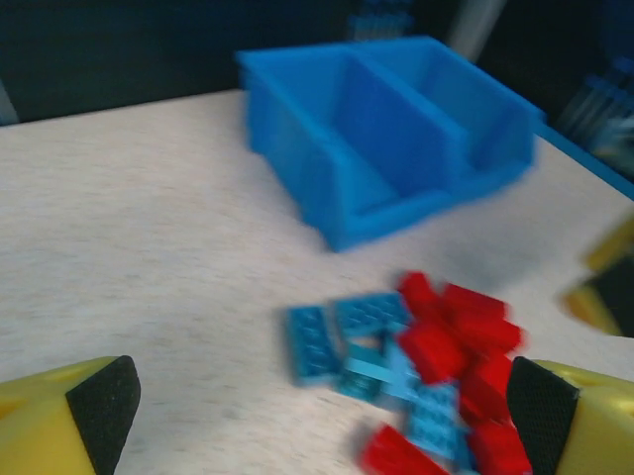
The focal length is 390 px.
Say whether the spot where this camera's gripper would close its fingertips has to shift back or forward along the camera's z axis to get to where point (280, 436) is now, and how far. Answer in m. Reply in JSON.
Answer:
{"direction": "forward", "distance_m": 0.191}

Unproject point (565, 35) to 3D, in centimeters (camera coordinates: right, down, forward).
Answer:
(42.0, -34.2, 64.6)

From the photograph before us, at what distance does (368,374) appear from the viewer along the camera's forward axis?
280 mm

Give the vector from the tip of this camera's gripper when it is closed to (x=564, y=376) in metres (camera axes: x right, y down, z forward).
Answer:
(0.049, -0.006, -0.016)

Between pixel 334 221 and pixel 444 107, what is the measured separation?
0.321 meters

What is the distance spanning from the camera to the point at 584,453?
6.7 centimetres

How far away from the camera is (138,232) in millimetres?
382

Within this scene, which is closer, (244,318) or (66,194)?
(244,318)

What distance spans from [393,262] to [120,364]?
1.154ft

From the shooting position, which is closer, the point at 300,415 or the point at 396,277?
the point at 300,415

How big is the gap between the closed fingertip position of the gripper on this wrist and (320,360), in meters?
0.224

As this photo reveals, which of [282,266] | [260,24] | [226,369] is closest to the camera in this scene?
[226,369]

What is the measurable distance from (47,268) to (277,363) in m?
0.222

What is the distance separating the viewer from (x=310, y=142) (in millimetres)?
356

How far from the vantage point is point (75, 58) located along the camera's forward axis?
0.448 meters

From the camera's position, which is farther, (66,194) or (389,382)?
(66,194)

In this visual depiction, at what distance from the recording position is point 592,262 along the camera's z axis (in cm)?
32.6

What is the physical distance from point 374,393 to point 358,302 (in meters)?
0.080

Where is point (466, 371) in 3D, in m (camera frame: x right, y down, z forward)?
(0.126, 0.114, 0.324)

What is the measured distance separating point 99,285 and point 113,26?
0.313 m

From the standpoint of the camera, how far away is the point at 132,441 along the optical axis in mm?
265

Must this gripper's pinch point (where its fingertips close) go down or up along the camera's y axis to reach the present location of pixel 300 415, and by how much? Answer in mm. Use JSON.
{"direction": "down", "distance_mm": 103}

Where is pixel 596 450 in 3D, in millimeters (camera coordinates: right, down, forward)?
(47, 36, 64)

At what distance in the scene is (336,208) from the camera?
0.356m

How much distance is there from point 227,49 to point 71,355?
17.30 inches

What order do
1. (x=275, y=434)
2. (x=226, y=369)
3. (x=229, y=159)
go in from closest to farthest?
(x=275, y=434) < (x=226, y=369) < (x=229, y=159)

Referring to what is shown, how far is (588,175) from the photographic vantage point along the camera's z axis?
1.987ft
